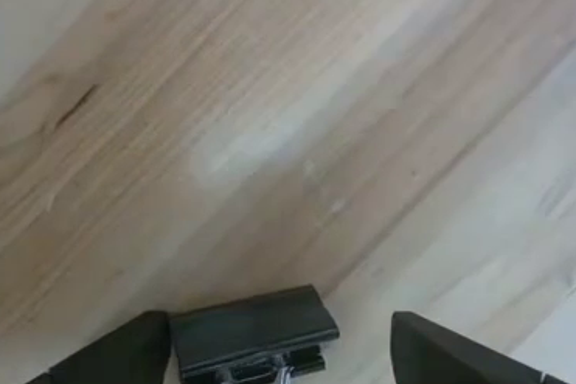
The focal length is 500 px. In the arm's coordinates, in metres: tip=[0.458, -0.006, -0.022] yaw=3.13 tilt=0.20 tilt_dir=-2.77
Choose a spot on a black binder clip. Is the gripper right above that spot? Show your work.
Black binder clip: pixel (247, 341)
Spot straight below the gripper: (278, 325)
Gap right in the picture ~ -0.010 m
Gap up in the picture ~ 0.006 m, ignoring height (the point only appears below the landing spot because of the viewpoint)
Picture right, in the arm's axes = (cos(yaw), sin(yaw)) = (cos(3.13), sin(3.13)) = (-1.000, 0.012)
Picture up, in the arm's axes = (-sin(yaw), cos(yaw)) = (-0.012, -1.000)
Move = gap right * picture right + gap up * picture up = -0.010 * (-1.000, 0.012) + 0.006 * (-0.012, -1.000) = (0.010, -0.006) m
New position = tip + move = (0.458, -0.006) + (0.010, -0.006) = (0.468, -0.012) m
Length of the move = sqrt(0.010**2 + (-0.006)**2) = 0.012 m
Lined up (within 0.02 m)? 0.012 < 0.02, so yes
